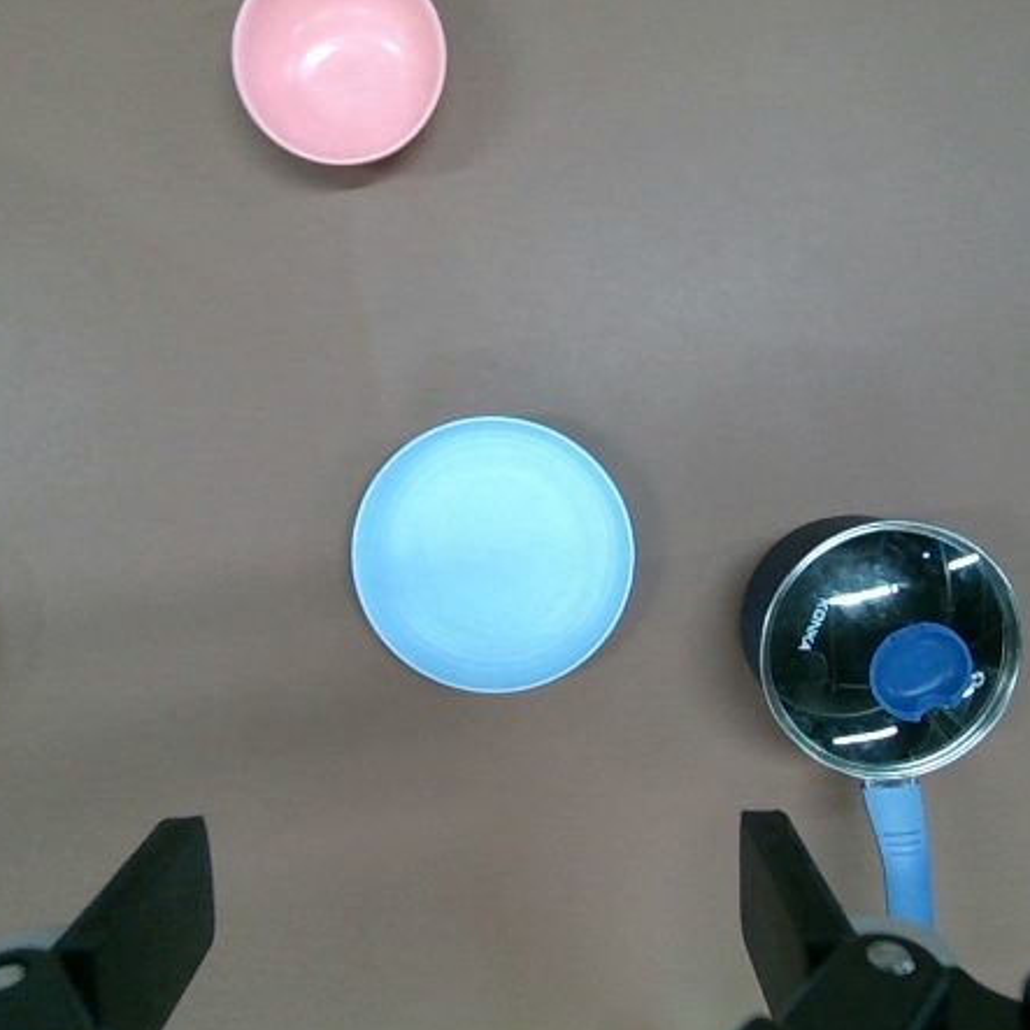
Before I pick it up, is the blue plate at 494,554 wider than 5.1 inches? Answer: yes
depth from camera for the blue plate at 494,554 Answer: 25.7 inches
